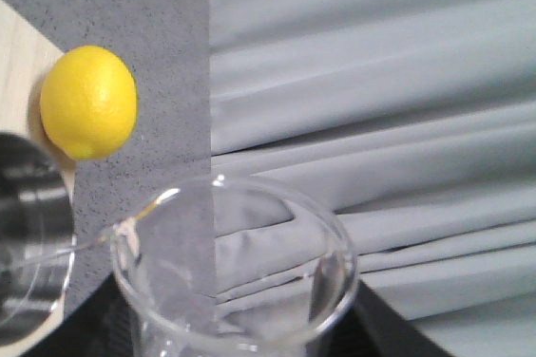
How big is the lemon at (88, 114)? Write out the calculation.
Physical size ≈ 8.1 cm
Opposite edges: (88, 46), (88, 159)
Size in pixels = 159 − 46 = 113 px
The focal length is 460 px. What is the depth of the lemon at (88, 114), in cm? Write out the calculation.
Depth = focal length × physical size / size in pixels = 460 × 8.1 / 113 = 33.0 cm
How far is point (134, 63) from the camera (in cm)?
52.2
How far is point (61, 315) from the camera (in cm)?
32.9
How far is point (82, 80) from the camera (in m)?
0.311
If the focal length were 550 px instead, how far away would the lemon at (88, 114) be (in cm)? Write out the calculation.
Depth = focal length × physical size / size in pixels = 550 × 8.1 / 113 = 39.4 cm
